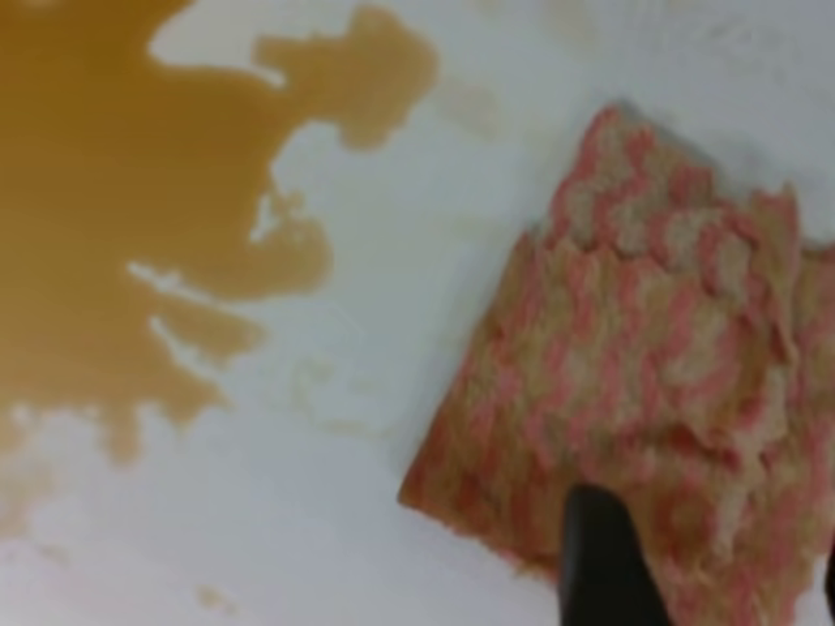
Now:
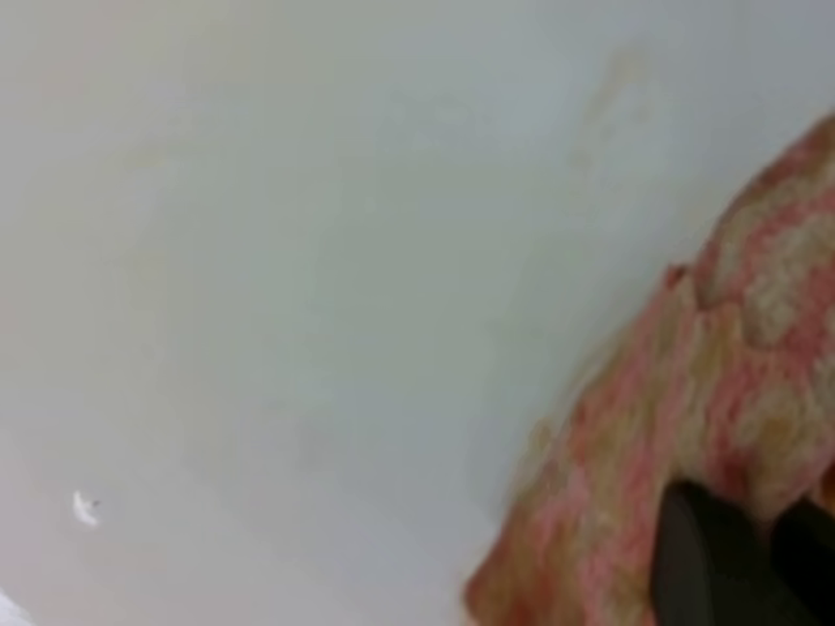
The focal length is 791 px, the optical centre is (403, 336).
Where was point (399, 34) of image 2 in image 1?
out of view
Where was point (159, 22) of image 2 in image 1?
out of view
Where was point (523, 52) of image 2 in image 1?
out of view
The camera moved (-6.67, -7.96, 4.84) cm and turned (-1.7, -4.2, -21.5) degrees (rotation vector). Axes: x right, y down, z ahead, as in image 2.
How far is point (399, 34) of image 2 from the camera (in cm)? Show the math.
Match in image 1: out of view, so can't triangulate
Depth: about 17.4 cm
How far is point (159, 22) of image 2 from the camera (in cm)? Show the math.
Match in image 1: out of view, so can't triangulate
Depth: about 17.9 cm
